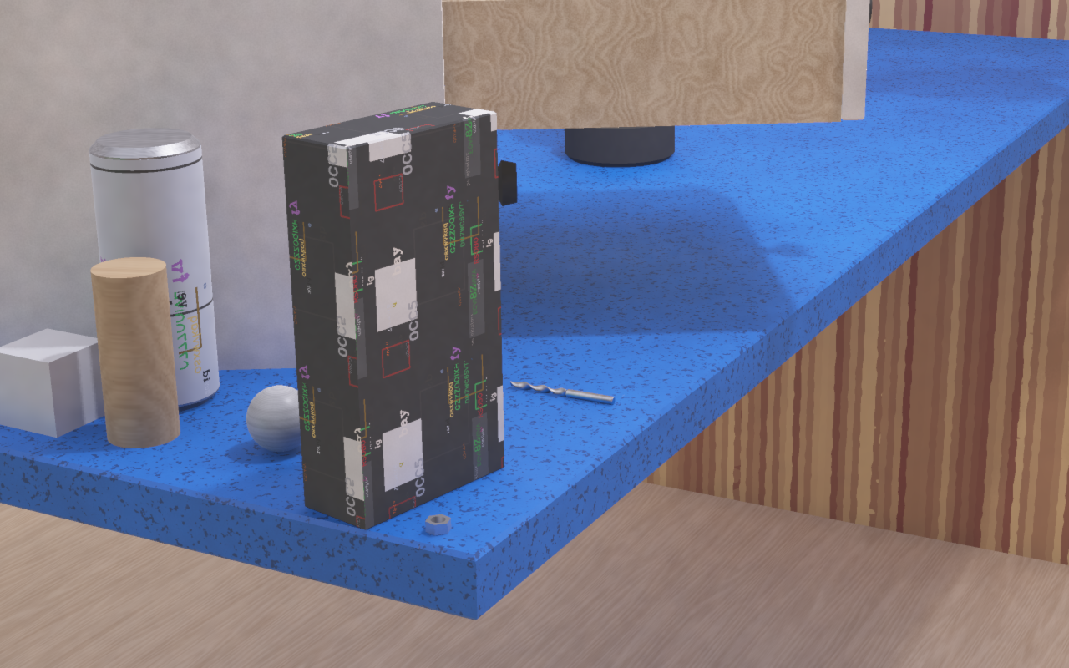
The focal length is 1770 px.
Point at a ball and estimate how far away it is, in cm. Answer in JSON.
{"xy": [275, 418], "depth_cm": 81.0}
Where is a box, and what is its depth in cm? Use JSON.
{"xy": [396, 307], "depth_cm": 73.0}
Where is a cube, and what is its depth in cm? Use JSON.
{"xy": [50, 382], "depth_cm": 84.0}
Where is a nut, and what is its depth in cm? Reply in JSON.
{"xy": [438, 524], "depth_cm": 73.6}
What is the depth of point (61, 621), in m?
1.962
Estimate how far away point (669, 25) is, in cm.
91.6
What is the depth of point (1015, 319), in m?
2.001
